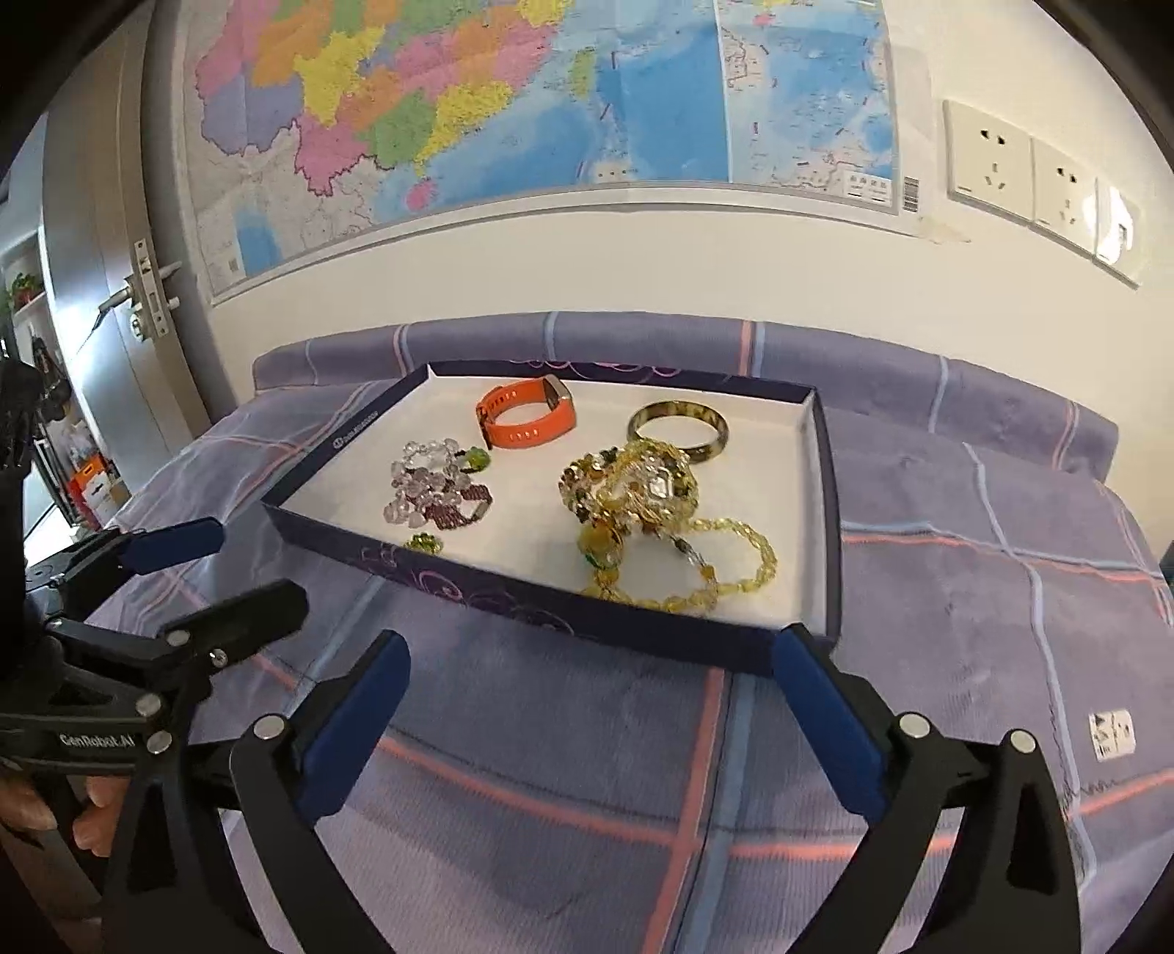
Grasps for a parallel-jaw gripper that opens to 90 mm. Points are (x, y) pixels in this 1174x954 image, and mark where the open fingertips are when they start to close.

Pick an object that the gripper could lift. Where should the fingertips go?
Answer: [[464, 429], [583, 404]]

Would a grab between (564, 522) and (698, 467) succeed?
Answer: Yes

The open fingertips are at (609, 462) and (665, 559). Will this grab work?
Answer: No

